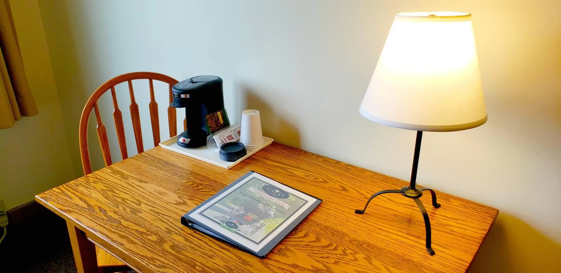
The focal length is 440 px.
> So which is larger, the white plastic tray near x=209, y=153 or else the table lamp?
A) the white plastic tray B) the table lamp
B)
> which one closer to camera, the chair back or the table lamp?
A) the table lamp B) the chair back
A)
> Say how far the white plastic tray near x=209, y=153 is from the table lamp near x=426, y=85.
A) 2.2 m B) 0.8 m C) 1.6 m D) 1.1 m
B)
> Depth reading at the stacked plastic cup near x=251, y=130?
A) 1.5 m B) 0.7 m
A)
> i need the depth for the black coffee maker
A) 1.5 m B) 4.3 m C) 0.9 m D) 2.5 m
A)
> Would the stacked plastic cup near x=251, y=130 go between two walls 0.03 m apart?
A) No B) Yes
A)
